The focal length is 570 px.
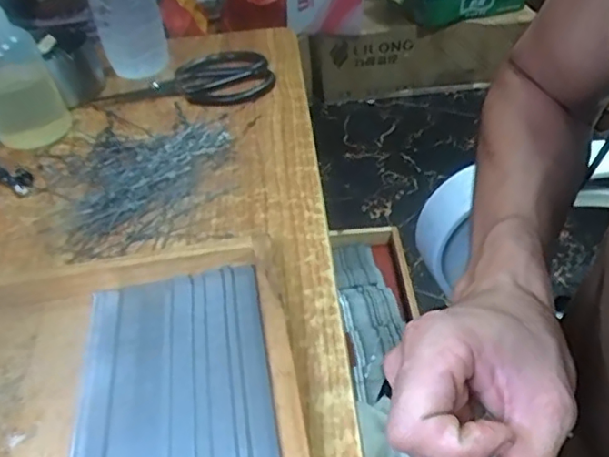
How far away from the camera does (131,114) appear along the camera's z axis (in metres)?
0.558

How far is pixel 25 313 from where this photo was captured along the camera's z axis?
0.354 metres

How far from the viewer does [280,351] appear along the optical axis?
297 mm

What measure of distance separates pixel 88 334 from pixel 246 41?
16.85 inches

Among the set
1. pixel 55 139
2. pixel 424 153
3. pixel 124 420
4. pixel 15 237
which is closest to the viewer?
pixel 124 420

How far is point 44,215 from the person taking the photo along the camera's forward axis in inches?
16.96

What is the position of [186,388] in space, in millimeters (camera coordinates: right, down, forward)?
(-63, 86, 307)

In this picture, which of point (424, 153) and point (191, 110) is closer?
point (191, 110)

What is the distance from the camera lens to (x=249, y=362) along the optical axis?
0.315 m

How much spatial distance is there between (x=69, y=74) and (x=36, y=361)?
33.0 centimetres

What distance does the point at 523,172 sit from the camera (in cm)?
36.2

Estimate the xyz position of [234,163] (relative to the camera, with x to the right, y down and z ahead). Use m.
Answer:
(-0.059, -0.054, 0.474)

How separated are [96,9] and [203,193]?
0.261 metres

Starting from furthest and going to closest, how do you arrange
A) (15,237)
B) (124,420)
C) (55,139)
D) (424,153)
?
(424,153)
(55,139)
(15,237)
(124,420)

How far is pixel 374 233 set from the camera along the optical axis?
3.986ft

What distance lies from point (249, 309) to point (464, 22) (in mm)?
1864

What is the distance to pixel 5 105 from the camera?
49.9cm

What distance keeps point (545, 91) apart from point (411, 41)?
66.95 inches

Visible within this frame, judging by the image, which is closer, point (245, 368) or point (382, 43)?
point (245, 368)

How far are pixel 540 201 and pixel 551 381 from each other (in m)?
0.136

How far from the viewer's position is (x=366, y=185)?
1679mm

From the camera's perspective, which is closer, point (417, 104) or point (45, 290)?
point (45, 290)

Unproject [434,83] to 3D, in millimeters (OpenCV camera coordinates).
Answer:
(476, -533, 2093)
